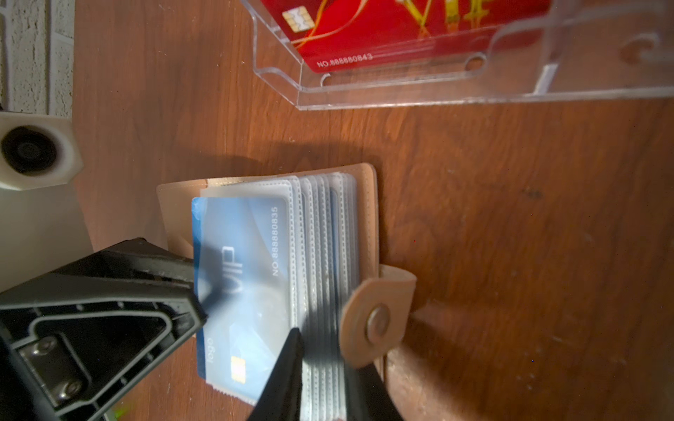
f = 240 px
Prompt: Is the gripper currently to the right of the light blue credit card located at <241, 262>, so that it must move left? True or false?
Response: True

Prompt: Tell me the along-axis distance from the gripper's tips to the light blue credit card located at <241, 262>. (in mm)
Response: 22

